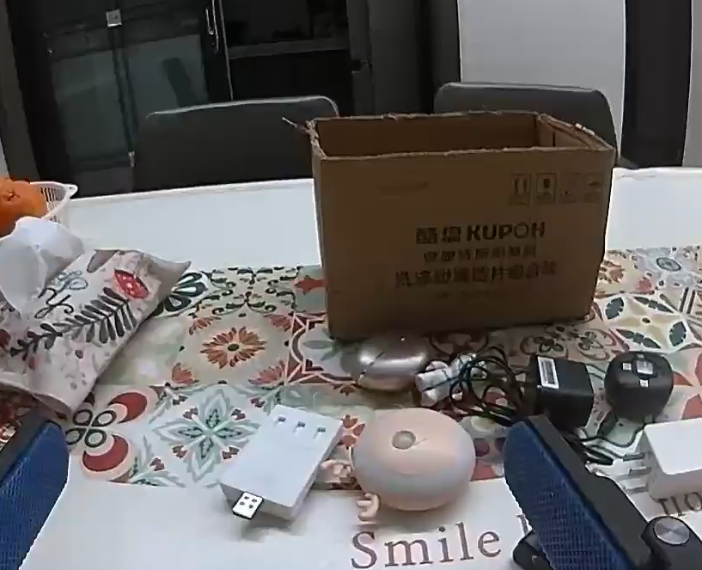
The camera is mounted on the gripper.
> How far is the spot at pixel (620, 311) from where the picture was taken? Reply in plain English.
From where the picture was taken, the spot at pixel (620, 311) is about 0.445 metres away.
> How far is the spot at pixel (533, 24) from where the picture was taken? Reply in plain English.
From where the picture was taken, the spot at pixel (533, 24) is about 1.430 metres away.
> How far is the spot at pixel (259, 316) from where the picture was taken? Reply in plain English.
From where the picture was taken, the spot at pixel (259, 316) is about 0.467 metres away.
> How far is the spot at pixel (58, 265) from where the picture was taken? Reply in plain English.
From where the picture was taken, the spot at pixel (58, 265) is about 0.396 metres away.
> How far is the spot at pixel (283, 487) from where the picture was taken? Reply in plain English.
From where the picture was taken, the spot at pixel (283, 487) is about 0.279 metres away.
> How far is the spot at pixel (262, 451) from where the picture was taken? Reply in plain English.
From where the picture was taken, the spot at pixel (262, 451) is about 0.303 metres away.
